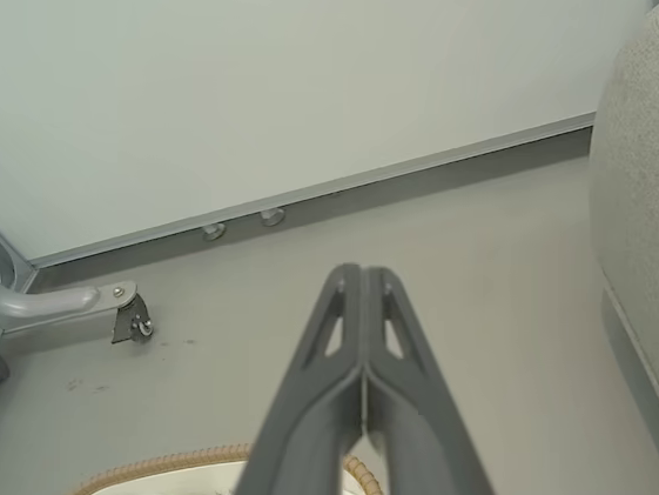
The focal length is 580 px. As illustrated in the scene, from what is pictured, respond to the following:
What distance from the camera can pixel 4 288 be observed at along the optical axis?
791 millimetres

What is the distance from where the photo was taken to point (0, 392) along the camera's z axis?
0.833m

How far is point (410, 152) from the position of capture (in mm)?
754

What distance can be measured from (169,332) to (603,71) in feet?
2.134

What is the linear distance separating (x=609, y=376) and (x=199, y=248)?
2.021ft

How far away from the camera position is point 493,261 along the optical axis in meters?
0.687

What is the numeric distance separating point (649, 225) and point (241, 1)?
48.4cm

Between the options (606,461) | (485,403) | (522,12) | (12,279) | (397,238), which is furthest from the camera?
(12,279)

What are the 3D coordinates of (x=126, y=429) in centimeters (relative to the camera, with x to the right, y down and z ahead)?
(-24.5, 22.0, 70.1)

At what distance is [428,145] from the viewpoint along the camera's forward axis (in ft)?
2.447

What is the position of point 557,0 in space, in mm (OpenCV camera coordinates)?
(251, -272, 617)

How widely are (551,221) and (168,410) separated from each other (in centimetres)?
51.9

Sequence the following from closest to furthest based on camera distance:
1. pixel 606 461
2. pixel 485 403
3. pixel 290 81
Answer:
pixel 606 461 → pixel 485 403 → pixel 290 81

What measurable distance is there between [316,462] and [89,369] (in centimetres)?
81.7

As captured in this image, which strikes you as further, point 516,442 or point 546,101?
point 546,101

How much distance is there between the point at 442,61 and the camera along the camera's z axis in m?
0.669

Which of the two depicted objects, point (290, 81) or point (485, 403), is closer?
point (485, 403)

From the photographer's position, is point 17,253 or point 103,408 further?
point 17,253

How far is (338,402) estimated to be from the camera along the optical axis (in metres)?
0.076

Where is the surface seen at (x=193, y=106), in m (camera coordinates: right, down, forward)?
(-0.170, -0.176, 0.718)

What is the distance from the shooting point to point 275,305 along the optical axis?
763 mm

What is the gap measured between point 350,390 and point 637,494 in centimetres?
48.9

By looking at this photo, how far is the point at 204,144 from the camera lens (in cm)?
75.5
